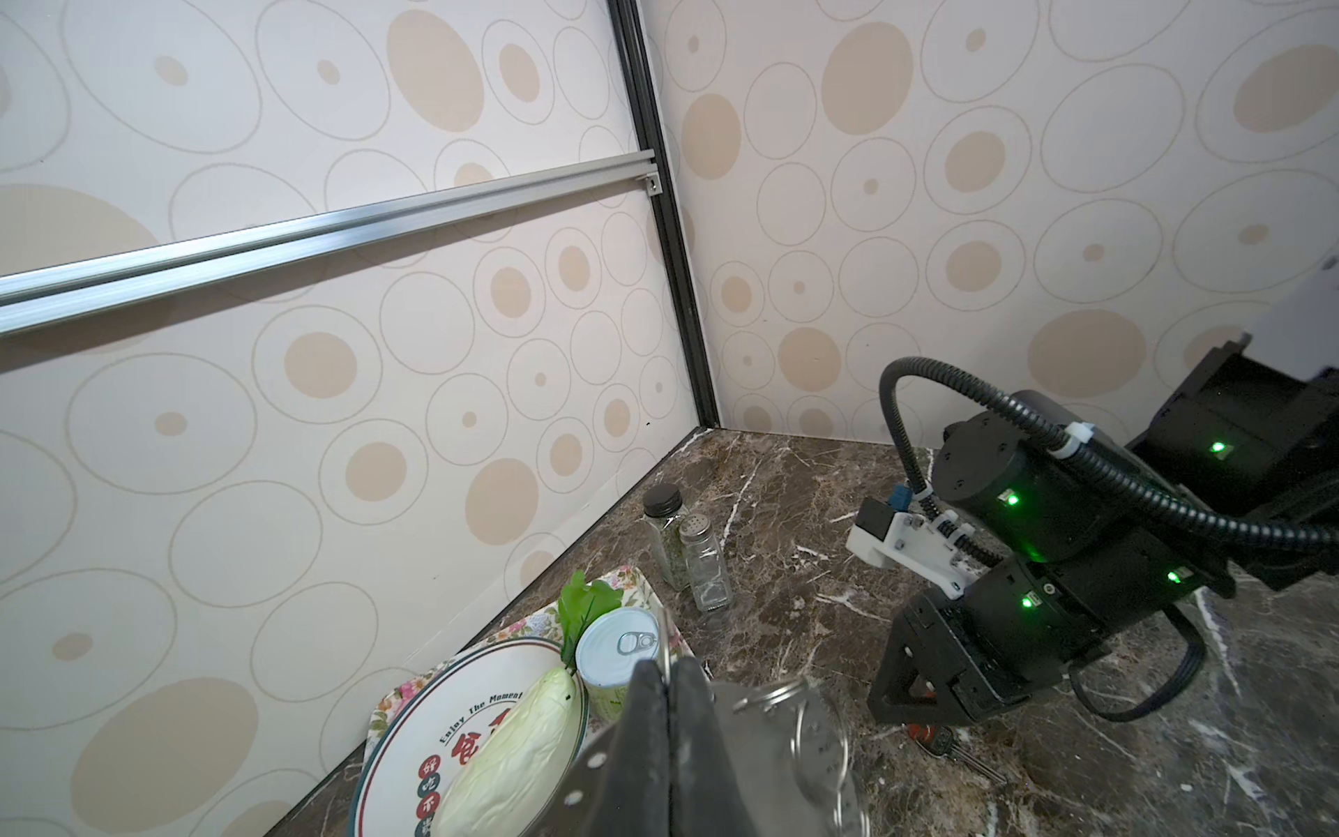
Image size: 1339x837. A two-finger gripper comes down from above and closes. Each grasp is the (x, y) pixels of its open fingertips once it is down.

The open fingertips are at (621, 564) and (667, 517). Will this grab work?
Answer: No

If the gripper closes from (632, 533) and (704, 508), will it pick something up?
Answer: Yes

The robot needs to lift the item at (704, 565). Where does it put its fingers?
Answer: [[642, 529], [720, 529]]

